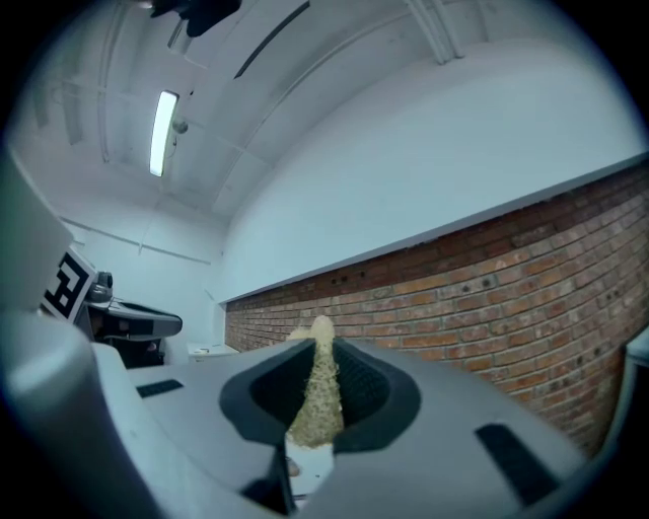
(1) point [435, 209] or point [239, 155] nearer to camera
Solution: Point [435, 209].
(2) What's the distance from my viewpoint to point [293, 243]?
Solution: 1.030 m.
(3) Check if point [259, 347] is closer to camera than point [211, 230]. (yes/no)
Solution: Yes.
